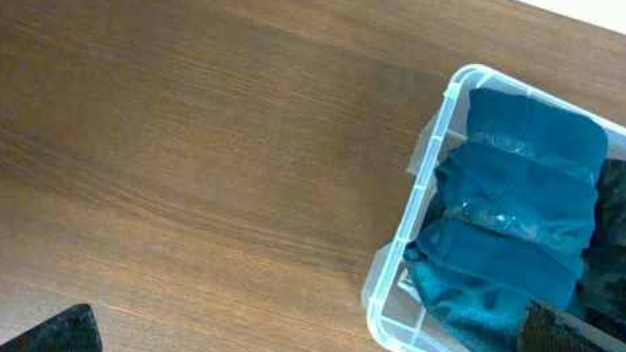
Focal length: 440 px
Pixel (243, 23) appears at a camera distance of 54.8 cm.
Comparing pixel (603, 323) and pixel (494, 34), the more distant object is pixel (494, 34).
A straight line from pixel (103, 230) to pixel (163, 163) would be 9.9 cm long.
